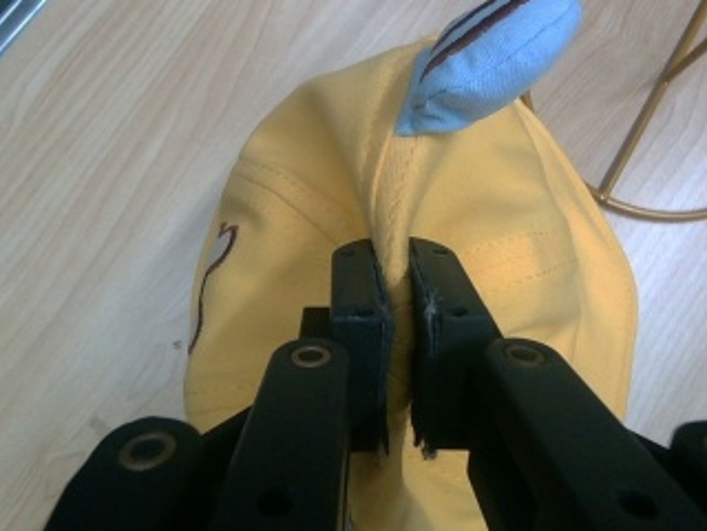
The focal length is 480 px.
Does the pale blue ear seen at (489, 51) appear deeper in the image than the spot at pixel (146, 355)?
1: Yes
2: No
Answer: 2
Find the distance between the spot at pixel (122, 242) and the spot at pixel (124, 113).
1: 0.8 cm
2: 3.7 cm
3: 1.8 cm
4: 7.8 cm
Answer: 4
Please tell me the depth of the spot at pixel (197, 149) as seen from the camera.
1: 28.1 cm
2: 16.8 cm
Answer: 1
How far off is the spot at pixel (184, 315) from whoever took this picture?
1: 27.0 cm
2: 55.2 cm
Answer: 1
